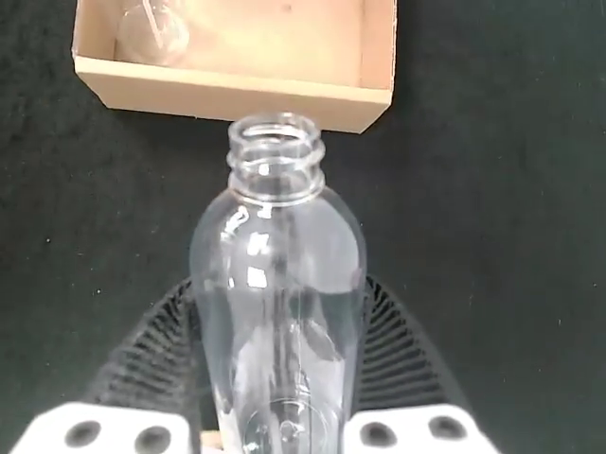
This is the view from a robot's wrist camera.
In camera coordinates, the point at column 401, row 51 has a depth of 27.1cm.
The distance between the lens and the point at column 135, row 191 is 24.2cm.
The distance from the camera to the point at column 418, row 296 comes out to 26.4cm.
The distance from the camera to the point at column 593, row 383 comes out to 27.5cm.
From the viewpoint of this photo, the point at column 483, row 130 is 27.5cm away.
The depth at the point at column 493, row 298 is 27.1cm.
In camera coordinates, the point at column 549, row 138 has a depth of 28.0cm.
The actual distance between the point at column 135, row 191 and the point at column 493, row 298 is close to 22.5cm.
